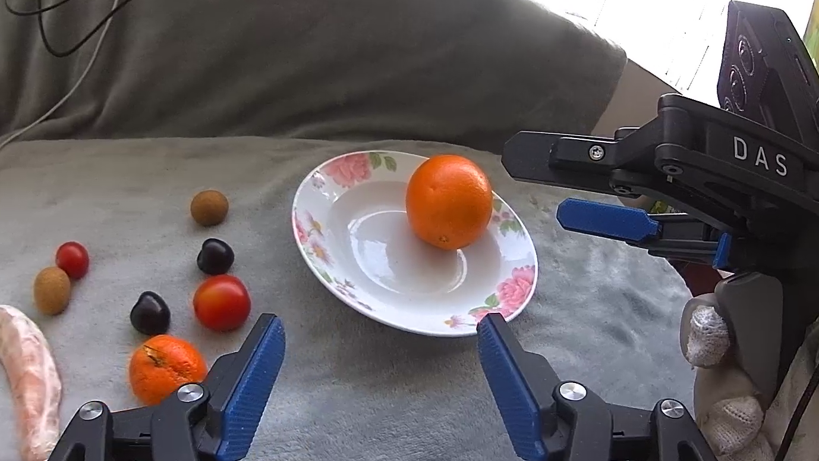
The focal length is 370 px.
Someone meant to say 'the right one' of the large orange near (x=450, y=203) and the mandarin near (x=166, y=368), as the camera sees them, but said 'the left one' by mistake. Which did they intend, the mandarin near (x=166, y=368) or the large orange near (x=450, y=203)?
A: the large orange B: the mandarin
Answer:
A: the large orange
If the photo were rotated 90 degrees counterclockwise, would the large orange near (x=450, y=203) appear above or below the mandarin near (x=166, y=368)?
A: below B: above
Answer:
B: above
